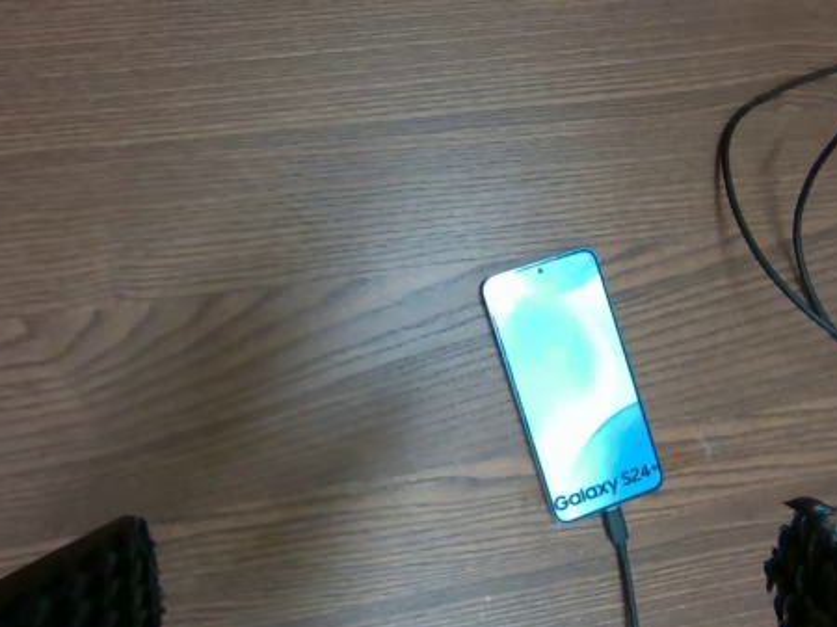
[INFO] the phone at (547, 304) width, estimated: 7.4 centimeters.
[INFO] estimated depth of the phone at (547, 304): 36.8 centimeters.
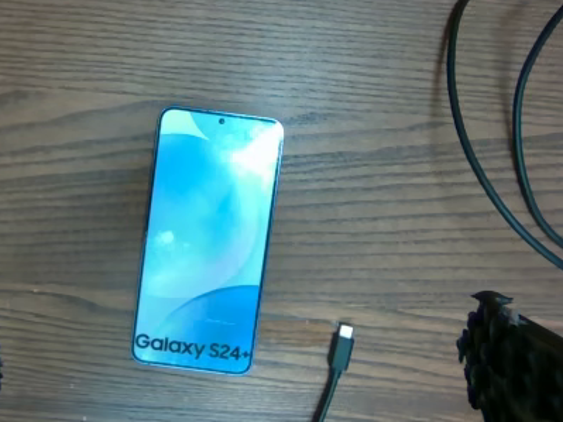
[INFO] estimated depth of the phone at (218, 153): 27.4 centimeters.
